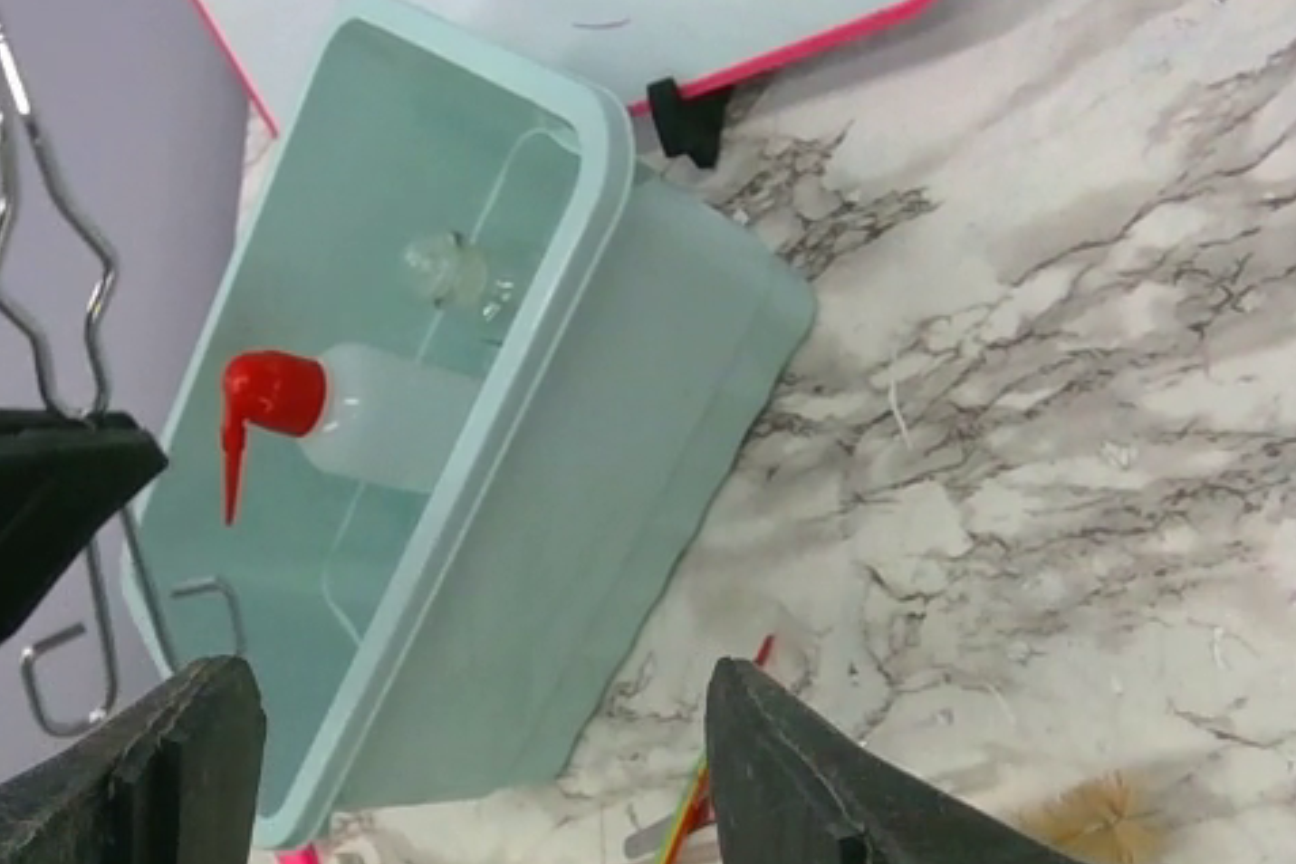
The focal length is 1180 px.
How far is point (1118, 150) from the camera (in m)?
0.37
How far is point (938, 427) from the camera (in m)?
0.41
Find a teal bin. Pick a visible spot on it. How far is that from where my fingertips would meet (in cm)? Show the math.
Where the fingertips would meet: at (478, 687), depth ~ 14.9 cm
Teal bin: at (444, 604), depth ~ 39.6 cm
Ahead = object depth - fingertip depth = 39.6 - 14.9 = 24.7 cm
Right of the fingertips ~ -2.0 cm
Down from the fingertips ~ 0.4 cm
Straight-line distance = sqrt(ahead**2 + right**2 + down**2) = sqrt(24.7**2 + (-2.0)**2 + 0.4**2) = 24.8 cm
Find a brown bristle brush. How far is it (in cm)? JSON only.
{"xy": [1093, 821], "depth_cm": 35.0}
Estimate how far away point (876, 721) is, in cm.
41.0
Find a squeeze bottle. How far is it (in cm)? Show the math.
Position in the image: (365, 406)
Edges: (342, 346), (354, 479)
Size in the image = sqrt((354 - 342)**2 + (479 - 346)**2) = 134 px
Physical size ~ 5.7 cm
Depth = focal length * physical size / size in the image = 1180 * 5.7 / 134 = 50.2 cm
